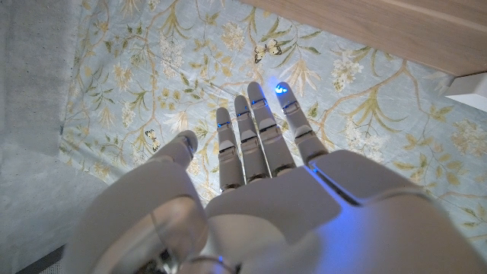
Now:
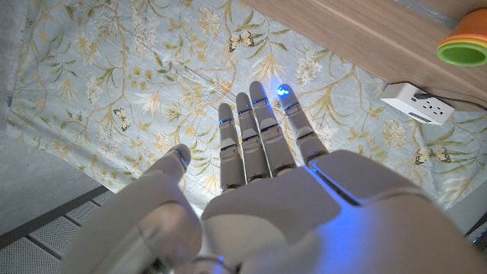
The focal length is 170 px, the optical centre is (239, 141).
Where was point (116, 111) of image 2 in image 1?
[147, 132]
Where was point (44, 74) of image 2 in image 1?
[88, 104]
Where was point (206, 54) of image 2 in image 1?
[231, 68]
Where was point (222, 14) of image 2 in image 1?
[246, 26]
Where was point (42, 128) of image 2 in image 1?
[86, 152]
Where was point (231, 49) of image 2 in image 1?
[257, 60]
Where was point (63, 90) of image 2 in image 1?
[102, 117]
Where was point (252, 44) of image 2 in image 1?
[279, 52]
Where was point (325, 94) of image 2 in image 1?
[369, 97]
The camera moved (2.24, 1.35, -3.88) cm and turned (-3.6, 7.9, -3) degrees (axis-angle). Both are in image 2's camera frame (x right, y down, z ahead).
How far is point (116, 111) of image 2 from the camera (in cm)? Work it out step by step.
In image 1: (147, 132)
Lens distortion: small
Corrected for the turn = (147, 132) rotated by (3.6, -7.9, 3) degrees = (114, 114)
Parallax in y = 114 - 111 = 3 px, too small to triangulate
Estimated depth ~ 66.8 cm
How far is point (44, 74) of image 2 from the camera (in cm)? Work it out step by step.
In image 1: (88, 104)
Lens distortion: small, but non-square pixels can throw off triangulation
Estimated depth ~ 69.6 cm
